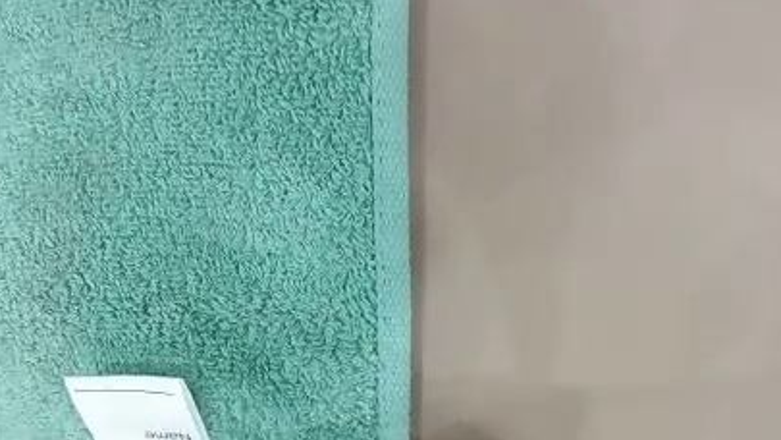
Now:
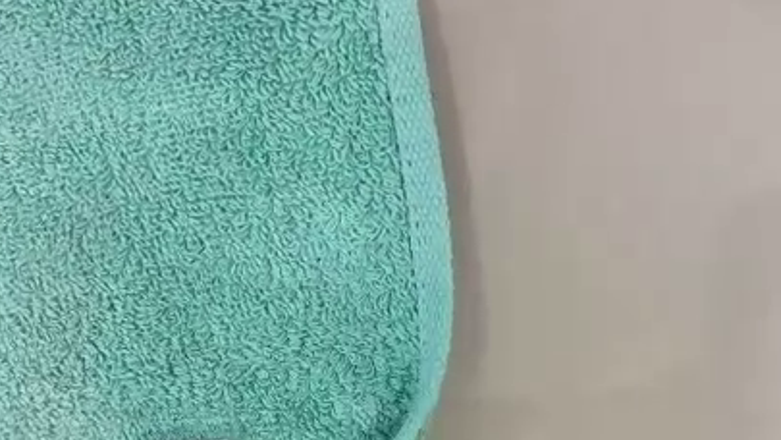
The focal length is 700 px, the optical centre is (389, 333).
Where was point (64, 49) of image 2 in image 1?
[94, 13]
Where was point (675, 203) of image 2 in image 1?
[621, 232]
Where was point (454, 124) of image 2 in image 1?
[424, 130]
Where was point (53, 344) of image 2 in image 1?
[46, 270]
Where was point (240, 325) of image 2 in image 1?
[212, 279]
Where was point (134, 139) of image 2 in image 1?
[142, 102]
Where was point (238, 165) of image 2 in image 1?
[229, 138]
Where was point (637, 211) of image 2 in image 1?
[583, 234]
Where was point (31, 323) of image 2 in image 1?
[31, 248]
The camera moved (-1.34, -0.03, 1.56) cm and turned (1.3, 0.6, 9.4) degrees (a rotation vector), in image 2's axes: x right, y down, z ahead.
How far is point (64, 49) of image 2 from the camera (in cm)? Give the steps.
Same point in image 1: (94, 13)
Lens distortion: too large to triangulate
Depth ≈ 12.2 cm
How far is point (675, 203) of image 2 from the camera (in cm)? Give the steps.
Same point in image 1: (621, 232)
Lens distortion: too large to triangulate
Depth ≈ 13.6 cm
